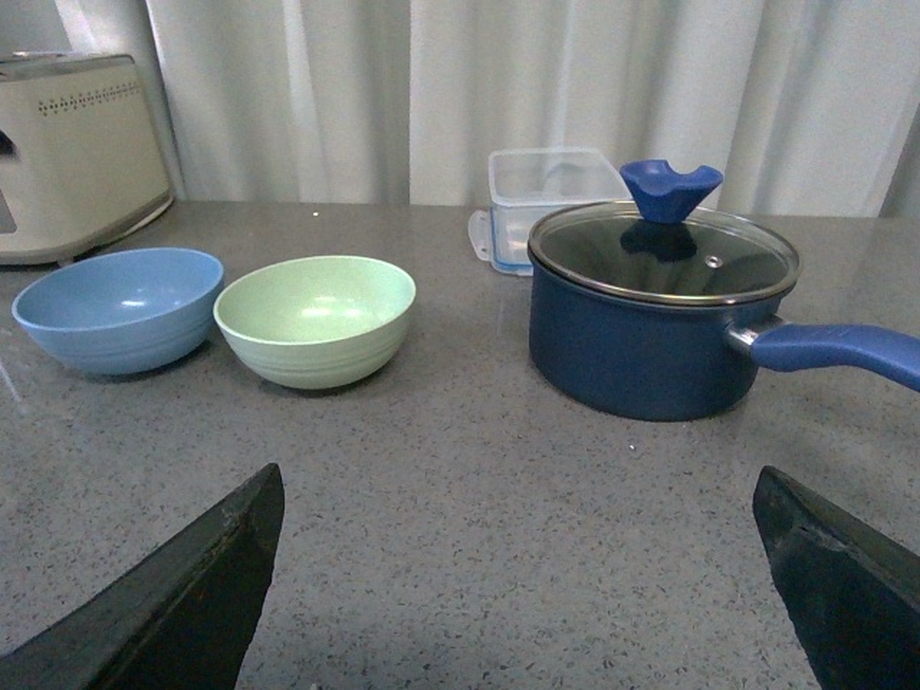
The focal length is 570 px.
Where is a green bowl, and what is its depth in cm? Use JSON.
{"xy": [314, 322], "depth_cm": 44.4}
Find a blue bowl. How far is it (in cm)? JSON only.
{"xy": [130, 324], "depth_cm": 36.0}
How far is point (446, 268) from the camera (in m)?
0.57
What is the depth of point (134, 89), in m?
0.65
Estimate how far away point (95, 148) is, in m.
0.59
